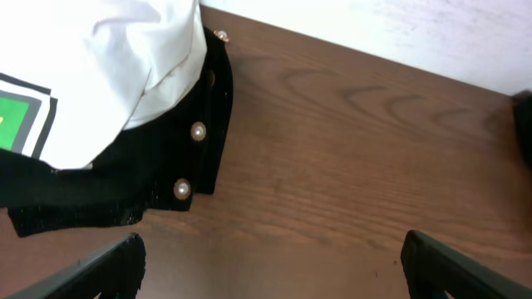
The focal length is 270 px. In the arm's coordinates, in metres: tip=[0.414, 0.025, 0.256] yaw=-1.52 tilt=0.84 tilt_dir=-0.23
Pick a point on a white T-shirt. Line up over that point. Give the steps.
White T-shirt: at (125, 66)
Going straight down, the gripper lands at: (202, 243)
Gap right in the picture ≈ -0.093 m
Gap up in the picture ≈ 0.153 m
Picture right, in the arm's axes = (cos(yaw), sin(yaw)) = (cos(-1.52), sin(-1.52)) = (0.051, -0.999)
Picture up, in the arm's axes = (-sin(yaw), cos(yaw)) = (0.999, 0.051)
Move = gap right × picture right + gap up × picture up = -0.093 × (0.051, -0.999) + 0.153 × (0.999, 0.051) = (0.148, 0.101) m
Goal = tip + move = (0.414, 0.025) + (0.148, 0.101) = (0.562, 0.126) m
Distance to move = √(0.148² + 0.101²) = 0.179 m
Lined up before moving (within 0.02 m)? 0.179 ≥ 0.02, so no
